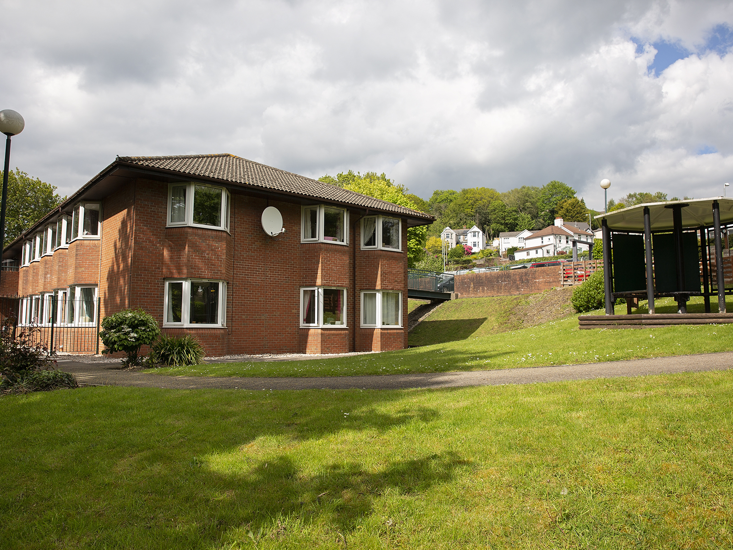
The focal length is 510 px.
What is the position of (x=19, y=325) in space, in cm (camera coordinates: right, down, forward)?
(-1852, 268, 2715)

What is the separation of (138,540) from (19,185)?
52.6 metres

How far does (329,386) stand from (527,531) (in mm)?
5429

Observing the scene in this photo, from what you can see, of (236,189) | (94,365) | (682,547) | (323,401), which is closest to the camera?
(682,547)

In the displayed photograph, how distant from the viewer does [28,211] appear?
46.0 m

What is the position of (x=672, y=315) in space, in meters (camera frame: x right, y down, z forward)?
(8.18, 1.07, 13.44)

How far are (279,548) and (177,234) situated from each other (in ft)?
48.8

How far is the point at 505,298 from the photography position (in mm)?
34432

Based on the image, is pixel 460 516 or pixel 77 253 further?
pixel 77 253

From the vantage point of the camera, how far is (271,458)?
4.46 m

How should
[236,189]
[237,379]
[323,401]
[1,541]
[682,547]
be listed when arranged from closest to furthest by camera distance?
[682,547] → [1,541] → [323,401] → [237,379] → [236,189]

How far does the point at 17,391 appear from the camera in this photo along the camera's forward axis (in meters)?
7.87

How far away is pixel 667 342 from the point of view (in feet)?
35.8

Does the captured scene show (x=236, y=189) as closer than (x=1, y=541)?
No

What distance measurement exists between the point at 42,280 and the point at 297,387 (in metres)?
21.6

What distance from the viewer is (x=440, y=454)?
14.1ft

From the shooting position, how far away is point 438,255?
7274 cm

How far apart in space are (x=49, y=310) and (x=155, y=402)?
19.8m

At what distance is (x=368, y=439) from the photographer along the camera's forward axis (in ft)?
15.8

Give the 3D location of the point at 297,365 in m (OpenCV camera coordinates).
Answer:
(-1.65, 2.17, 12.15)

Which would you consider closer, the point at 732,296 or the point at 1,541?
the point at 1,541

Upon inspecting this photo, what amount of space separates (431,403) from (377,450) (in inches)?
70.4

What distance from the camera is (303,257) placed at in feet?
64.2
